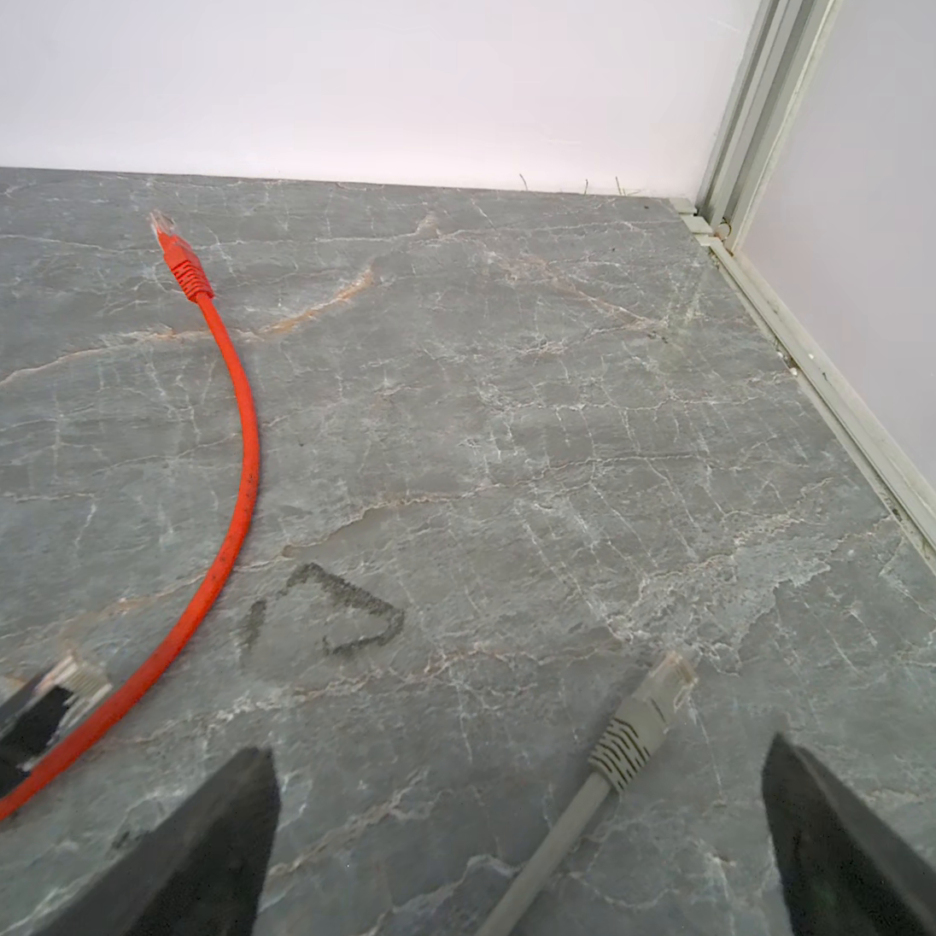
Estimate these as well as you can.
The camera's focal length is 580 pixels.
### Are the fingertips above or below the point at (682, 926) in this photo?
In the photo, the fingertips are above the point at (682, 926).

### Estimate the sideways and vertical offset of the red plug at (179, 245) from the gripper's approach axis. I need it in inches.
It's 5.8in left and 1.9in up in the gripper's frame.

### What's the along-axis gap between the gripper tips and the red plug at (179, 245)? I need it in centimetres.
Approximately 20.3cm.

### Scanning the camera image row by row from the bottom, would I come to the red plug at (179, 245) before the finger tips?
No.

